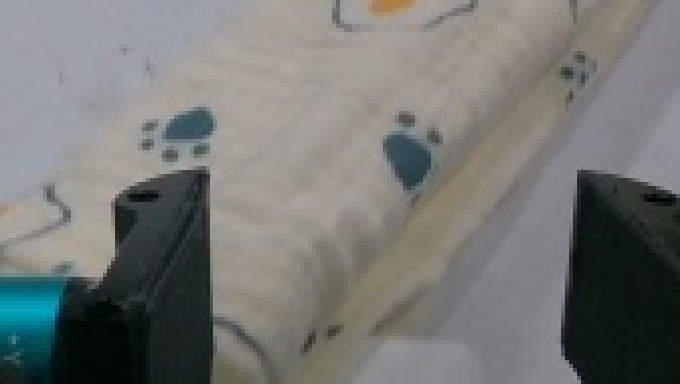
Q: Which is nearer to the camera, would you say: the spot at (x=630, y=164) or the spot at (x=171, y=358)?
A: The spot at (x=171, y=358)
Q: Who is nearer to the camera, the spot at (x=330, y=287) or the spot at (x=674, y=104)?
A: The spot at (x=330, y=287)
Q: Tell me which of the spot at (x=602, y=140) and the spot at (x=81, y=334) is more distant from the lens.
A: The spot at (x=602, y=140)
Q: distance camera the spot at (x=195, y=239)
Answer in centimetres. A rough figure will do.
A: 9 cm
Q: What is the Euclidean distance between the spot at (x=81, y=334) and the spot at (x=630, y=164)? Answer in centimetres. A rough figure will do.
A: 16 cm
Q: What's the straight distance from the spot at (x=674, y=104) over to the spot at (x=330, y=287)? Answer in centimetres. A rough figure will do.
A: 11 cm
